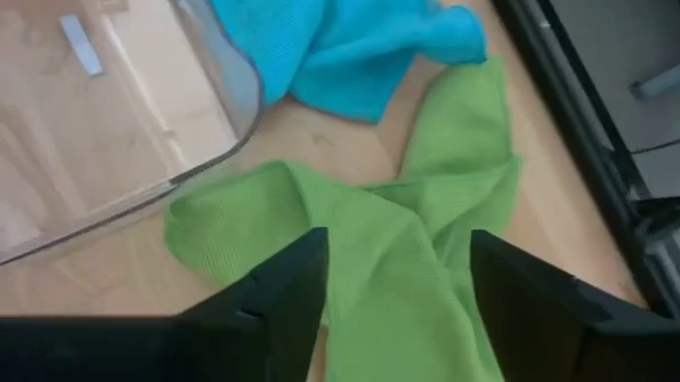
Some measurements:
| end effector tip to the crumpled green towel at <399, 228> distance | 12.0cm |
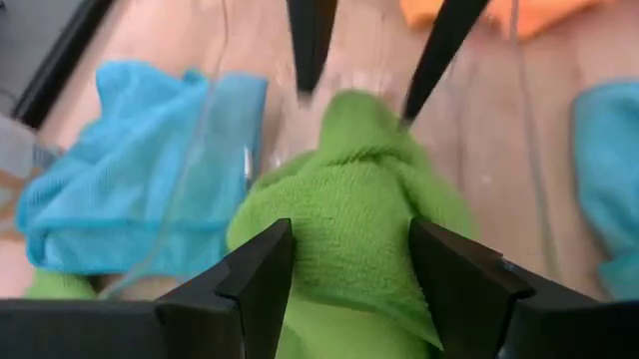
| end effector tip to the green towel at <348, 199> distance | 1.3cm |
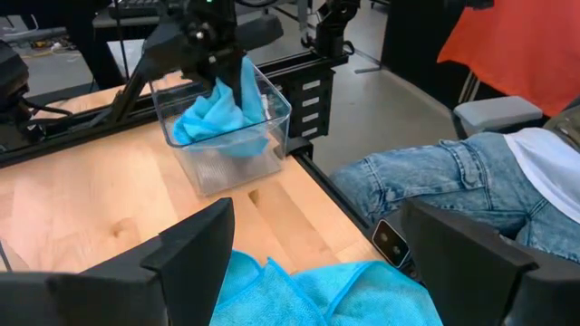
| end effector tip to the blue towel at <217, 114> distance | 28.1cm |
